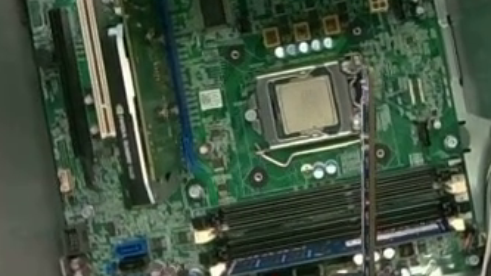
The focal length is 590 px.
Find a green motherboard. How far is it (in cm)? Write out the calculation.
Position in the image: (204, 120)
Opposite edges: (50, 127), (446, 64)
Apparent span = √((446 - 50)² + (127 - 64)²) = 401 px
True span ≈ 24.2 cm
Distance = focal length × true span / apparent span = 590 × 24.2 / 401 = 35.6 cm
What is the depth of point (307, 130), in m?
0.348
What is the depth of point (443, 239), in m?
0.352
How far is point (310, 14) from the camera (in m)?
0.354
